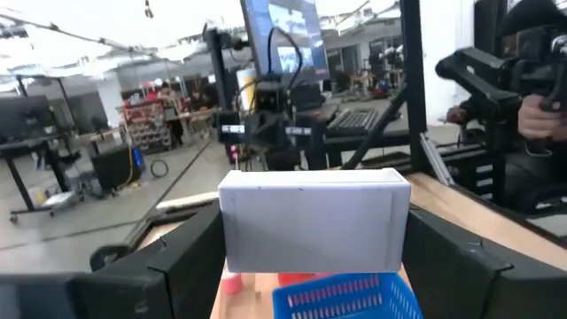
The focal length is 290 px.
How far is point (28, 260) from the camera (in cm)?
243.8
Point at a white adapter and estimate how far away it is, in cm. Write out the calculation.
Pixel: (314, 221)
Edge pixels: (314, 171), (315, 271)
Span in the image = sqrt((315 - 314)^2 + (271 - 171)^2) = 100 px
Actual span: about 3.5 cm
Distance = focal length * actual span / span in the image = 290 * 3.5 / 100 = 10.2 cm
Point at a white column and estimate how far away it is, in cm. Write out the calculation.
Pixel: (109, 88)
Edge pixels: (104, 75), (120, 121)
Span in the image = sqrt((120 - 104)^2 + (121 - 75)^2) = 49 px
Actual span: about 71.4 cm
Distance = focal length * actual span / span in the image = 290 * 71.4 / 49 = 422.6 cm
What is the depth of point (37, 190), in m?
3.674
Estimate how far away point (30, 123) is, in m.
3.065
